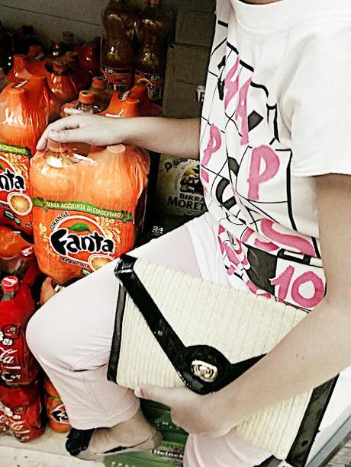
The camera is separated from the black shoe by one hundred eighty-five centimetres.
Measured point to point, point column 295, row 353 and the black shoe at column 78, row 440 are seventy-two centimetres apart.
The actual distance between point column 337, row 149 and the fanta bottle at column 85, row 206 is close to sixty-four centimetres.
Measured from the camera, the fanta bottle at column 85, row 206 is one hundred sixty-eight centimetres away.
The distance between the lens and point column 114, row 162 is one hundred sixty-seven centimetres.
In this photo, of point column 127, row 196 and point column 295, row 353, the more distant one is point column 127, row 196.
